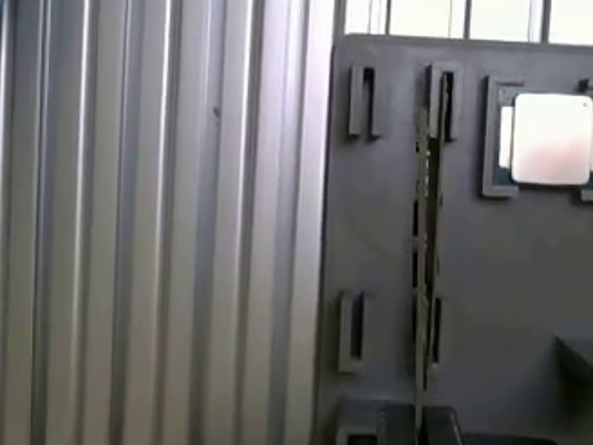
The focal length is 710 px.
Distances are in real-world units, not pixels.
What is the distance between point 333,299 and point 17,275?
0.157 metres

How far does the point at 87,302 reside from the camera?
1.192ft

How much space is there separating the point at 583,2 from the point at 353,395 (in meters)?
0.224

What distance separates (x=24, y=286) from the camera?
364 mm

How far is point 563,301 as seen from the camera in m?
0.342

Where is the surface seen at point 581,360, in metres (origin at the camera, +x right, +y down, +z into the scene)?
(0.128, 0.062, 0.310)

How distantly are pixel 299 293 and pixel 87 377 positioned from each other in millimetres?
114

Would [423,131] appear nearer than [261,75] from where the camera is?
Yes

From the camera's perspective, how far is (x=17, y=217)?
1.188 ft

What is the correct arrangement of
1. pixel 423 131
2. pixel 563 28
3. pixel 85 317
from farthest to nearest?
pixel 85 317 → pixel 563 28 → pixel 423 131

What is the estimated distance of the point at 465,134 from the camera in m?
0.338

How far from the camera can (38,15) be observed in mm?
355

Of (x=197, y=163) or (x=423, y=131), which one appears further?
(x=197, y=163)

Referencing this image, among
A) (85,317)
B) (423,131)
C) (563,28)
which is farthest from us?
(85,317)

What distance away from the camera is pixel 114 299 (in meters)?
0.363

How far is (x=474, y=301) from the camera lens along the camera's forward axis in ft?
1.129

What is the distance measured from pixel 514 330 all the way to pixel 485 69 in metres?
0.128

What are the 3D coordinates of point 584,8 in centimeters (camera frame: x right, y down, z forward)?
(14.2, -10.6, 33.9)

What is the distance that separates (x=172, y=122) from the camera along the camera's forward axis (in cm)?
35.7

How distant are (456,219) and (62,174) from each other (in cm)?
19.5

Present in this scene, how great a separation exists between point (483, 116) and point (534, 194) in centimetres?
4.5

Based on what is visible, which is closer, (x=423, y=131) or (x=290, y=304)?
(x=423, y=131)

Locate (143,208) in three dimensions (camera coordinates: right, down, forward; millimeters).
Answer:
(-75, -7, 359)
